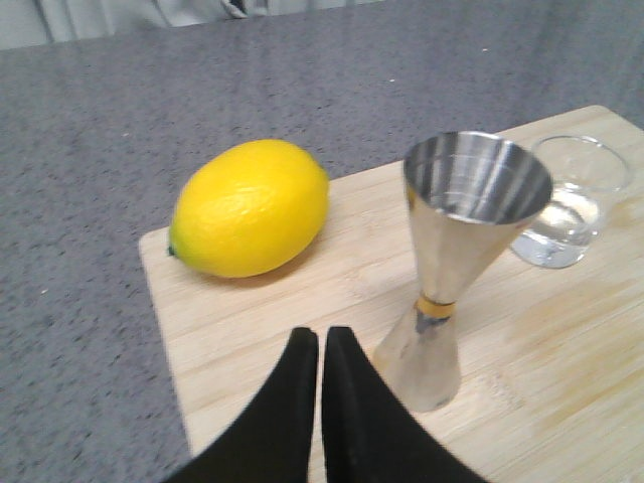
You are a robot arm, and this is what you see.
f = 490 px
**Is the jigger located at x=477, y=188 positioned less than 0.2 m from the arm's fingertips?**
yes

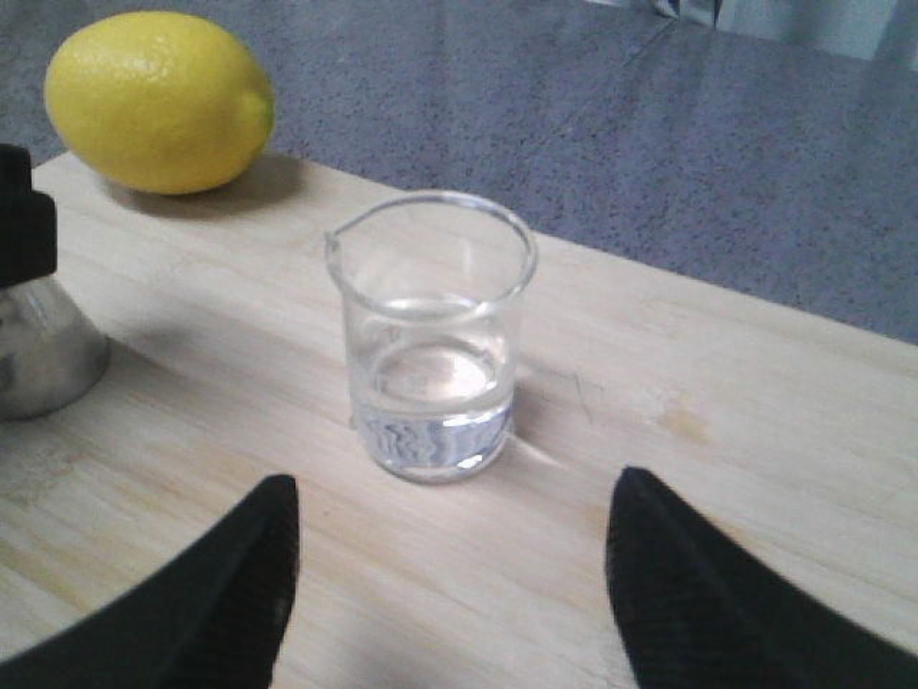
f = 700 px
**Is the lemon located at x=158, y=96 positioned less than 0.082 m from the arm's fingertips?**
no

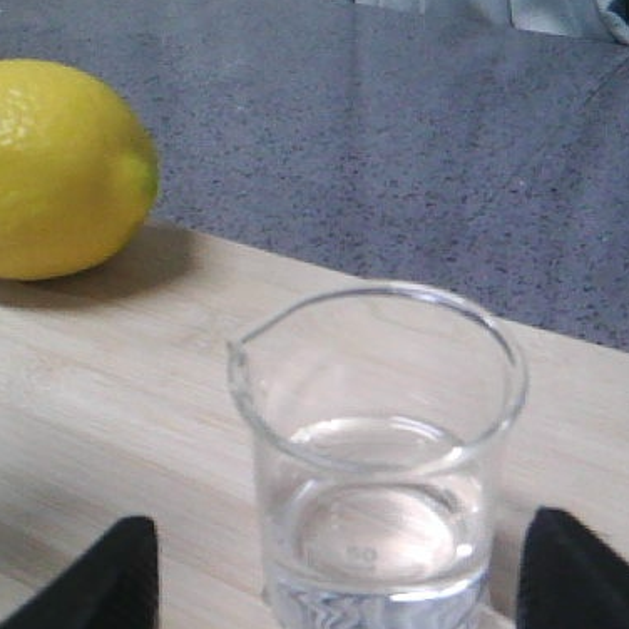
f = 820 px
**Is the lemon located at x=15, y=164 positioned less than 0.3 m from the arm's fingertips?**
yes

